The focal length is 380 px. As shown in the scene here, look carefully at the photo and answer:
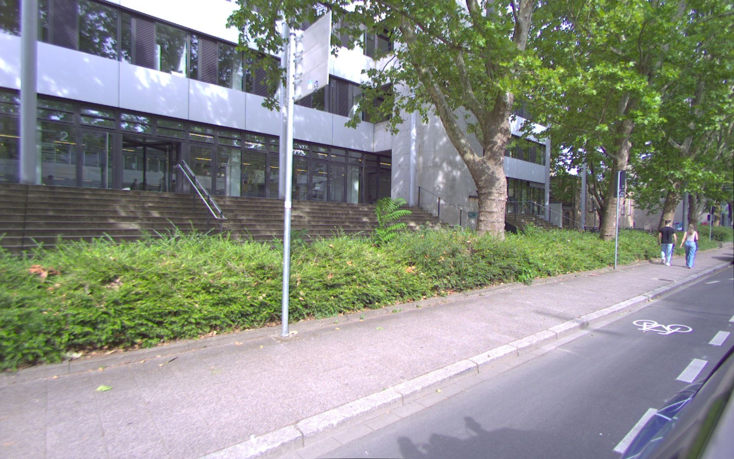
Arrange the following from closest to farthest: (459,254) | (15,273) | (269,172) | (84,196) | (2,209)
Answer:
(15,273) < (459,254) < (2,209) < (84,196) < (269,172)

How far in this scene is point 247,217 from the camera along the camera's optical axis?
39.0 ft

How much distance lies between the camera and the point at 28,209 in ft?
29.0

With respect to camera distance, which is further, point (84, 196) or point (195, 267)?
point (84, 196)

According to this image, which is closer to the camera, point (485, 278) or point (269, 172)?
point (485, 278)

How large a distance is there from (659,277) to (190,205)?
1408cm

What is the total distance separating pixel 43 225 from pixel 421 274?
8409mm

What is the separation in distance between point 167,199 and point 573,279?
1179cm

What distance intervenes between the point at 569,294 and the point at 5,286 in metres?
8.81

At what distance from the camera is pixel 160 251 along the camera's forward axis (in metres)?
5.41

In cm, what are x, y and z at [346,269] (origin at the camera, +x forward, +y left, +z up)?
(580, 24, -65)

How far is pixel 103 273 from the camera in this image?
13.0 feet

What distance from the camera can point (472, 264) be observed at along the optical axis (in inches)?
298

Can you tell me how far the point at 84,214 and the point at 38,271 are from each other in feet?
21.1

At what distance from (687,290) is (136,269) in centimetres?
1169

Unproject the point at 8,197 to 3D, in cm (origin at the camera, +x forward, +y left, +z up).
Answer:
(908, 846, 62)

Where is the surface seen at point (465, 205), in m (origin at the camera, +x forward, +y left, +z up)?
(20.77, -5.66, 1.04)

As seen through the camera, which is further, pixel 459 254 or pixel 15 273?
pixel 459 254

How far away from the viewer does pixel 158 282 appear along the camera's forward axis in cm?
426

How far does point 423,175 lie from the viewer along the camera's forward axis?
20006 mm

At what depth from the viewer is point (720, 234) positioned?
102 feet

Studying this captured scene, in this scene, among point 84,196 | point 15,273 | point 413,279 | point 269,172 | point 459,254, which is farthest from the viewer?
point 269,172

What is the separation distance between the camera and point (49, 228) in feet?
27.3
